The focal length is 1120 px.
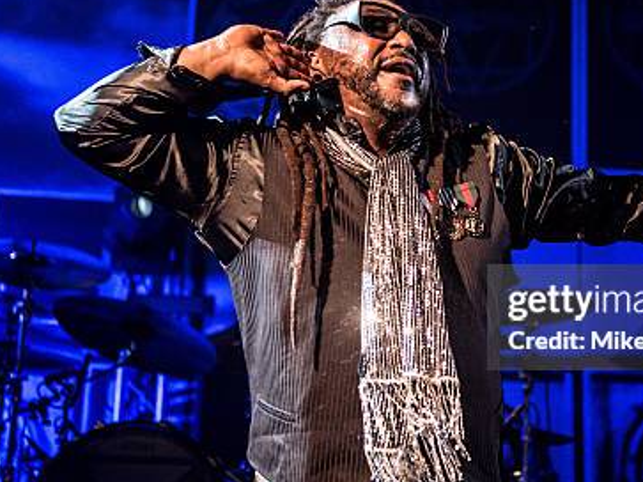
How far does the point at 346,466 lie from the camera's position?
6.22 feet

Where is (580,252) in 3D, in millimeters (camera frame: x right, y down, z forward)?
(1054, 48, 4524)

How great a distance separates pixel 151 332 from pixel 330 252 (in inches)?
80.3

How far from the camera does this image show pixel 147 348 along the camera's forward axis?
13.5 feet

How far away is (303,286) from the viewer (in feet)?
6.67

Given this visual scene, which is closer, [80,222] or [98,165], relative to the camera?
[98,165]

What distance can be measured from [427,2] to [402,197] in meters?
2.58

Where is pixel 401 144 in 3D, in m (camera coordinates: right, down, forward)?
(0.17, -0.20, 2.32)

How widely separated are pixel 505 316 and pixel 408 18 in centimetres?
171

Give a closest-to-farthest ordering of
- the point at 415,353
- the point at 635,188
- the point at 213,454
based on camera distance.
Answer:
1. the point at 415,353
2. the point at 635,188
3. the point at 213,454

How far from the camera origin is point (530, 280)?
4405 mm

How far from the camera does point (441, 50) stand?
2.46 m

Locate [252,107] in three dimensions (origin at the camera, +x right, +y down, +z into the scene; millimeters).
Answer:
(-286, -555, 4660)

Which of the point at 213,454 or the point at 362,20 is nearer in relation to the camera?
the point at 362,20

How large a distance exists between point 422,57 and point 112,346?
7.15 feet

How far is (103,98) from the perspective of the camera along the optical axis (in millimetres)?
2084

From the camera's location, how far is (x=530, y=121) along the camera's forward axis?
4.58m

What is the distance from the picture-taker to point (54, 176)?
4444 millimetres

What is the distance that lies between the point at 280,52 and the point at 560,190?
66 centimetres

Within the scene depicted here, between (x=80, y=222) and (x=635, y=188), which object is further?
(x=80, y=222)

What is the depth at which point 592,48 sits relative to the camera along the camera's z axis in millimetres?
4592

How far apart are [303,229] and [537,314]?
78.4 inches

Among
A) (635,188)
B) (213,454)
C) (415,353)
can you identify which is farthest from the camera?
(213,454)
